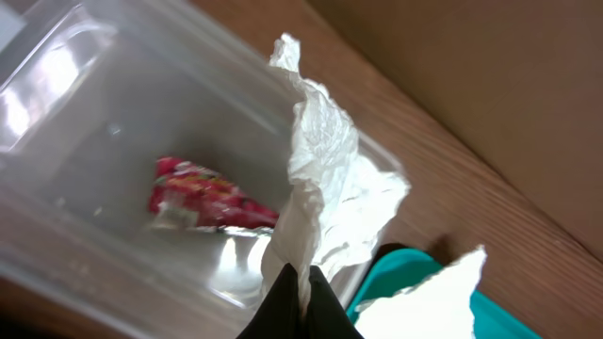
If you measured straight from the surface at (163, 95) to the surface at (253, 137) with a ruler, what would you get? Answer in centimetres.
9.2cm
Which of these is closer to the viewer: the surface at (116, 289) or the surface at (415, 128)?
the surface at (116, 289)
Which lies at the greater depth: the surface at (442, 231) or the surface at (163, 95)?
the surface at (442, 231)
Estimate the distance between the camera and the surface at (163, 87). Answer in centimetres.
28.6cm
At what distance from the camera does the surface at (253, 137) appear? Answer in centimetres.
30.6cm
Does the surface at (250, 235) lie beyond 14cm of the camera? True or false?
true
